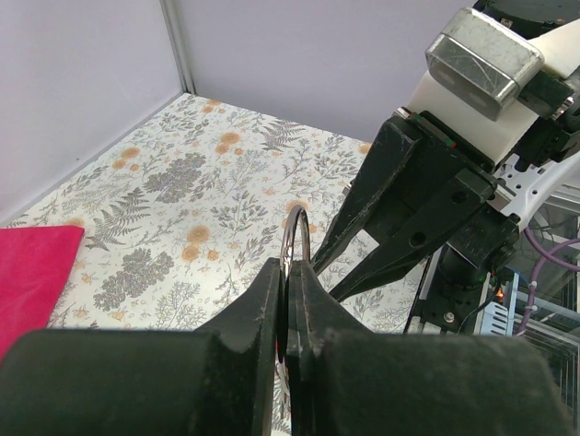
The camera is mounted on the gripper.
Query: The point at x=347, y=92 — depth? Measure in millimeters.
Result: 789
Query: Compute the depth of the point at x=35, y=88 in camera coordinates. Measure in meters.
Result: 0.656
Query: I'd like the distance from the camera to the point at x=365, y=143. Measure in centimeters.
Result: 78.8
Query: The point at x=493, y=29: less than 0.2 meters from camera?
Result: yes
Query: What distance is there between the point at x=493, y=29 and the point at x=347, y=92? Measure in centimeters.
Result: 67.7
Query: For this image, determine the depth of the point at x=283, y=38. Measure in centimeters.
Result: 77.8
